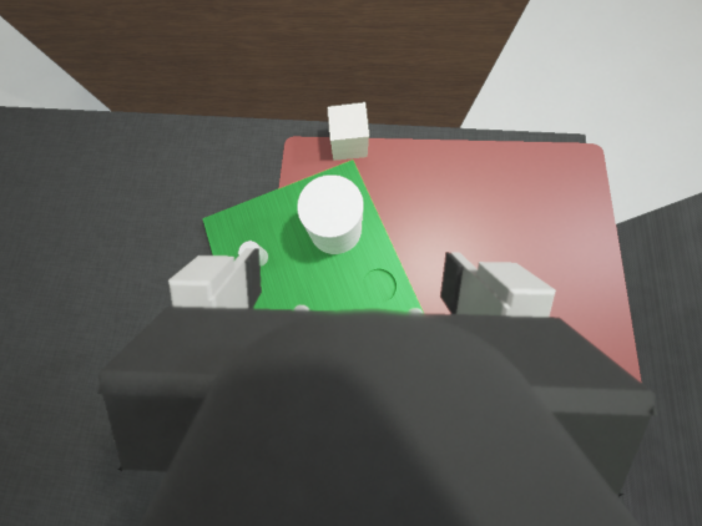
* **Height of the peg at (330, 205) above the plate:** 7 centimetres
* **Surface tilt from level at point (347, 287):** 0 deg
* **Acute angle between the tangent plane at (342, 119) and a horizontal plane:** 0 deg
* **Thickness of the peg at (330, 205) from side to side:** 5 centimetres
